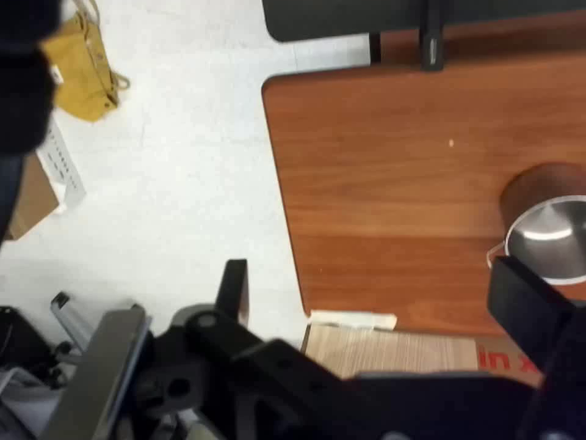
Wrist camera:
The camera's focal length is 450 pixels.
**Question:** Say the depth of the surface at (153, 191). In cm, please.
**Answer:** 163.2cm

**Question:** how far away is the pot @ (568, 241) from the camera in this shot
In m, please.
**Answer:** 0.462m

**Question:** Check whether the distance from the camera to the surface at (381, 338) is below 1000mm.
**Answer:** yes

